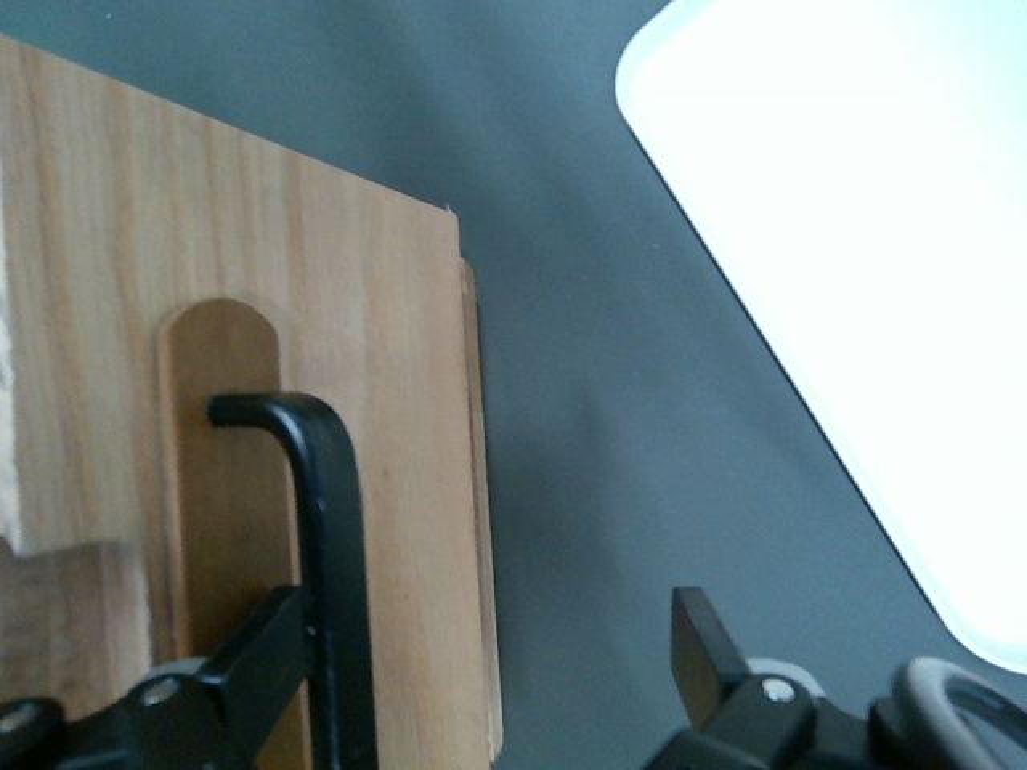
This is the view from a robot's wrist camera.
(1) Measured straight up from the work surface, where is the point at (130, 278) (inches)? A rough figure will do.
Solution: approximately 11 inches
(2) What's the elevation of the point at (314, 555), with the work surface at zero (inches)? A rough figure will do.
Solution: approximately 10 inches
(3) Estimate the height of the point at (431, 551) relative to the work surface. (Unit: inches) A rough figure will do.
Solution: approximately 6 inches
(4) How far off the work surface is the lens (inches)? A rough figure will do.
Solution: approximately 14 inches
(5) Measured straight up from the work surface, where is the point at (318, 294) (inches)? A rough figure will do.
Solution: approximately 8 inches
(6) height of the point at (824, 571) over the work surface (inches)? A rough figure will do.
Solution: approximately 0 inches
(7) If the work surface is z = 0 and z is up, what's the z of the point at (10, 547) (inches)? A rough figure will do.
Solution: approximately 12 inches
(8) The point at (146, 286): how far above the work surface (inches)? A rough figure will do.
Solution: approximately 10 inches
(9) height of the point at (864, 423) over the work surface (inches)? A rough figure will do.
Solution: approximately 0 inches
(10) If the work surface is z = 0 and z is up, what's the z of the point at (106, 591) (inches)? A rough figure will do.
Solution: approximately 11 inches
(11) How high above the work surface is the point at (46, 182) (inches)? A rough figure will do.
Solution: approximately 11 inches
